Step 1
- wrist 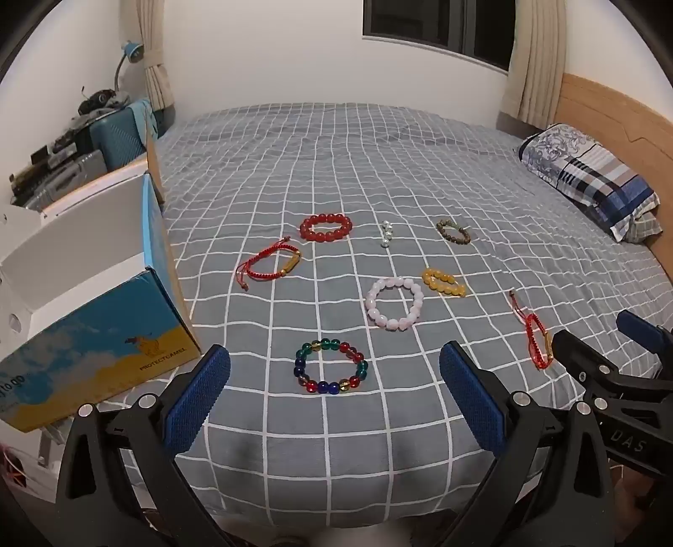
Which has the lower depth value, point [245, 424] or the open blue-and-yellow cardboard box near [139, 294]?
The open blue-and-yellow cardboard box near [139, 294].

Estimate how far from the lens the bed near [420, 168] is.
64.6 cm.

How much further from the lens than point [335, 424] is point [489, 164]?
57.3 cm.

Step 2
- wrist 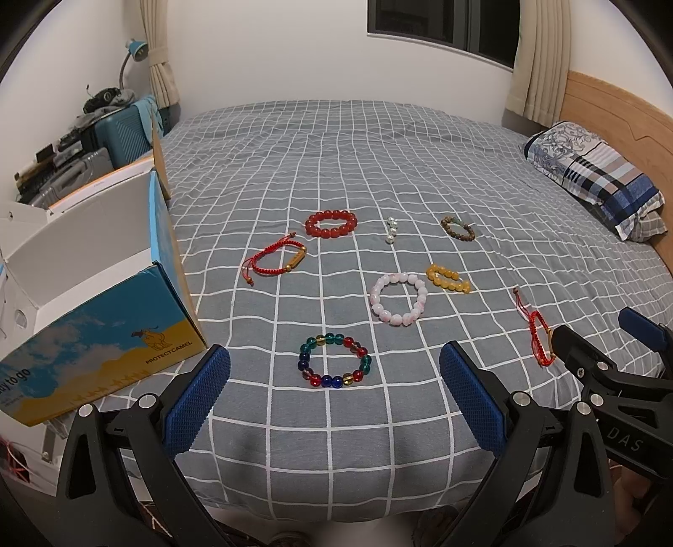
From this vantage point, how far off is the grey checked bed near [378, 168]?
57.8 cm.

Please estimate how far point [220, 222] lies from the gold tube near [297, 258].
16.3 cm.

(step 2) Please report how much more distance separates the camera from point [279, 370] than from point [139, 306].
6.1 cm.

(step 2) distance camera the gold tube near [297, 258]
31.7 cm.

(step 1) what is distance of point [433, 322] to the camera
26.1 cm.

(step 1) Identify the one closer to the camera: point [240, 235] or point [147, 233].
Point [147, 233].

